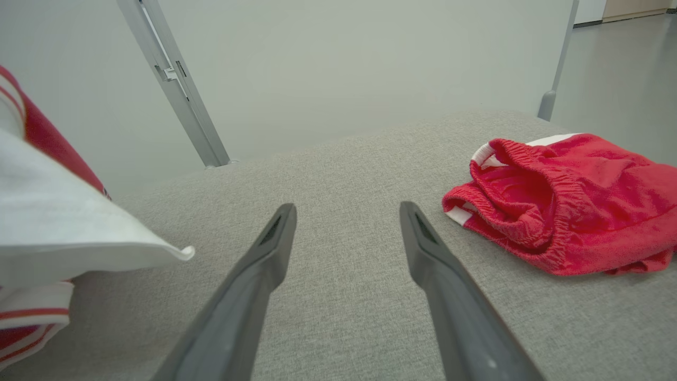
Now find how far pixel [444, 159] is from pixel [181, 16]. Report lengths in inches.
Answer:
24 in
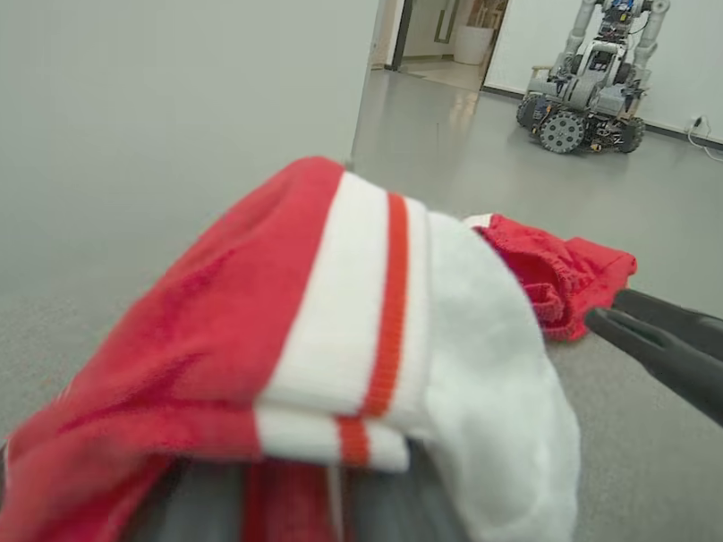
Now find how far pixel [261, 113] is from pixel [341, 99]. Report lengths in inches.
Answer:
9 in
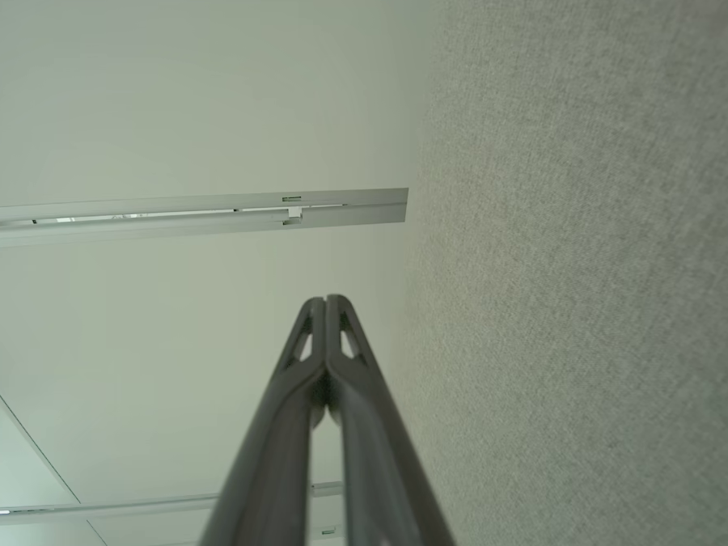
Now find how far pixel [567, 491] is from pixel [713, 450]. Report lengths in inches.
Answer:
3 in
